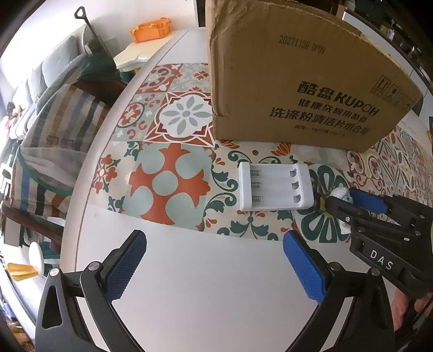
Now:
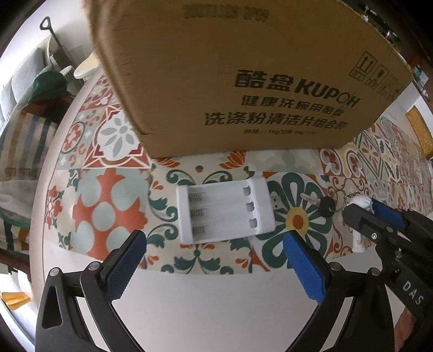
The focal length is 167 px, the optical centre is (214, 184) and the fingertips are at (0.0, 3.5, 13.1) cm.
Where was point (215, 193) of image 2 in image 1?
[268, 171]
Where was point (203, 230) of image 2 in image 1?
[259, 199]
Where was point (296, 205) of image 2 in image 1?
[328, 191]
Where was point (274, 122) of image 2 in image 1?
[317, 122]
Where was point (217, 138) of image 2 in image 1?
[273, 129]
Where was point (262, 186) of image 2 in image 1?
[306, 170]
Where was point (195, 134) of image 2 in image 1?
[259, 123]
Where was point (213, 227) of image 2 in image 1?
[266, 198]
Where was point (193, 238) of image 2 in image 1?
[252, 204]
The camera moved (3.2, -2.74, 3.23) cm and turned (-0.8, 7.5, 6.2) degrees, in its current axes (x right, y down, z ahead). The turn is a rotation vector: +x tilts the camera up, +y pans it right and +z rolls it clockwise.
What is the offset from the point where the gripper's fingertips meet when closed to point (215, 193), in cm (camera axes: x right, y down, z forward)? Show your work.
In image 1: (268, 171)
Lens distortion: too large to triangulate
Estimated depth ~ 13.8 cm
Right of the camera = (x - centre x) * depth / focal length = (215 - 214) * 13.8 / 167 = 0.1 cm
Down from the camera = (y - centre y) * depth / focal length = (193 - 184) * 13.8 / 167 = 0.7 cm
From the fingertips = (right, down, depth) - fingertips = (0.1, 0.7, 13.8) - (0.0, 3.5, 13.1) = (0.1, -2.8, 0.7) cm
Between the fingers? no
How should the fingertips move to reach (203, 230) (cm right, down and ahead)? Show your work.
In image 1: (259, 199)
Lens distortion: small
With the camera's turn undone = (259, 199) rotated by (0.8, -7.5, -6.2) degrees = (237, 193)
Parallax in y = 193 - 230 = -37 px
Pixels from centre = 193 - 184 = 9 px
Depth = (focal length * move down - pixels from centre * move ahead) / parallax = (167 * (-2.74) - 9 * 3.23) / (-37) = (-457.58 - 29.07) / (-37) = -486.65 / (-37) = 13.2 cm
Right of the camera = (x - centre x) * depth / focal length = (203 - 214) * 13.2 / 167 = -0.9 cm
Down from the camera = (y - centre y) * depth / focal length = (230 - 184) * 13.2 / 167 = 3.6 cm
From the fingertips = (right, down, depth) - fingertips = (-0.9, 3.6, 13.2) - (0.0, 3.5, 13.1) = (-0.9, 0.1, 0.1) cm
Between the fingers? yes
